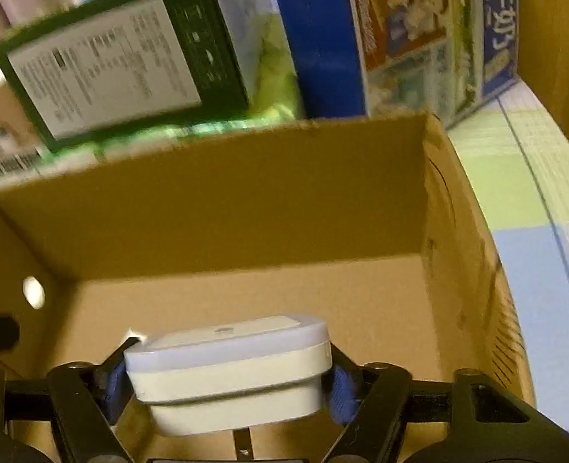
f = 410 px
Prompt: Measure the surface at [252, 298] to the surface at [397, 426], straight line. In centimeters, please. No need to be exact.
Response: About 25 cm

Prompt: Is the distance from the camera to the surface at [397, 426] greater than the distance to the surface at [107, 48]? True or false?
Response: False

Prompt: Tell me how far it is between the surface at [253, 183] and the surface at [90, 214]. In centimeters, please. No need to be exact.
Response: About 13 cm

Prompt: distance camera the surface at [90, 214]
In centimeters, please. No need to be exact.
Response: About 28 cm

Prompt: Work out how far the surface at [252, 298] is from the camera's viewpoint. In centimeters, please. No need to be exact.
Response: About 31 cm

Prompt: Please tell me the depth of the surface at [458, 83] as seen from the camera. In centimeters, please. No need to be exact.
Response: About 37 cm

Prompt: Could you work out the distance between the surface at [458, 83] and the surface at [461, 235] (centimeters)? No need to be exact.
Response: About 26 cm

